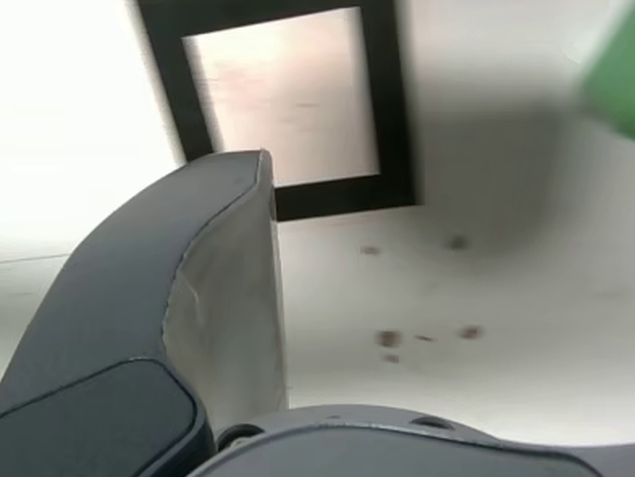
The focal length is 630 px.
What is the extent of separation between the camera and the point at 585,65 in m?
0.237

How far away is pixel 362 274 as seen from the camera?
297mm

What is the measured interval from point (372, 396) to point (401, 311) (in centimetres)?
6.3

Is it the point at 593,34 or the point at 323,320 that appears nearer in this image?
the point at 593,34

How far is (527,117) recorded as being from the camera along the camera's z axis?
249 millimetres

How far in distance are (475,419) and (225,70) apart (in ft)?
0.765

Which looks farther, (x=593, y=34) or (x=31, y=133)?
(x=31, y=133)

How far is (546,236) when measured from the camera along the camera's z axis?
283mm

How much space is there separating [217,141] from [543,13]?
0.430ft

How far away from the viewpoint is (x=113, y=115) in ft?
0.823

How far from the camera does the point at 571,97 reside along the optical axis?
0.801ft

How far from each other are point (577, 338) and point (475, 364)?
0.050 metres

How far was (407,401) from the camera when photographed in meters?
0.348

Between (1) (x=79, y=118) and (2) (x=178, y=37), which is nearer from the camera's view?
(2) (x=178, y=37)

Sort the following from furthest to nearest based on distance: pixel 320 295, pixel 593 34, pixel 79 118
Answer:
pixel 320 295 → pixel 79 118 → pixel 593 34

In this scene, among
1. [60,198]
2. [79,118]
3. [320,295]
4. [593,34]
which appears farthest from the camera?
[320,295]

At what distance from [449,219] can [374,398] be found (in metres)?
0.120

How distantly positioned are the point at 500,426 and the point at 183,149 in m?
0.231

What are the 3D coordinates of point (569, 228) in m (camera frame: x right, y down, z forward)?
(0.107, -0.004, 0.279)

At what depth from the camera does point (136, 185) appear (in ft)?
0.887

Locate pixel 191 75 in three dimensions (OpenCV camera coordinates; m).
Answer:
(-0.049, -0.064, 0.241)

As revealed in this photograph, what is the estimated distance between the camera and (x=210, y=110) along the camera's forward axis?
249mm

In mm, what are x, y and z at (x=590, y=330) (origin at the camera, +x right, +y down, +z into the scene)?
(130, 44, 314)
